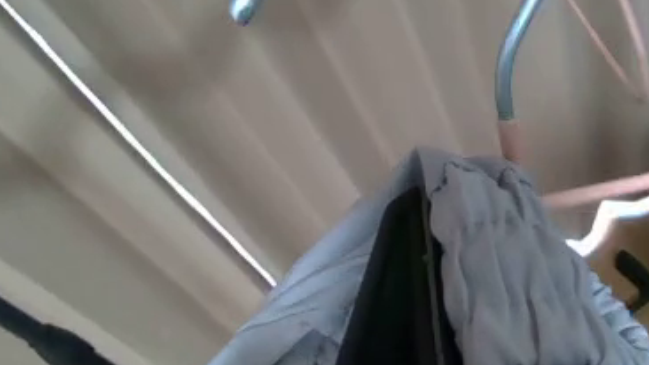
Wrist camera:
Checking: how far is pixel (2, 319) from my camera right now? Use a full sentence.
Looking through the camera, pixel (2, 319) is about 489 mm away.
Which lies at the greater depth: pixel (156, 282) or pixel (45, 41)? Use a full sentence.
Ranking pixel (156, 282) and pixel (45, 41) by depth, the farther comes out as pixel (156, 282).
How far is pixel (2, 319) to pixel (190, 80)? Use a full sentence.
The segment joining pixel (2, 319) and pixel (190, 80) has a length of 363 mm.
Taking 570 mm as the threshold, is pixel (623, 245) beyond it from the camera?
Yes
distance from pixel (133, 75) to pixel (156, 282)? Use a full sentence.
distance from pixel (133, 75) to pixel (156, 282) is roughly 341 mm
Give me the range from the camera to pixel (133, 75). Use a full sentence.
Pixel (133, 75) lies at roughly 715 mm from the camera.
What distance separates pixel (616, 151) from the camera? Use a full sentence.
Pixel (616, 151) appears at a camera distance of 1085 mm.
what's the real distance pixel (623, 245) to pixel (616, 151)
Use a full sentence.
The real-world distance between pixel (623, 245) and pixel (616, 151) is approximately 233 mm.
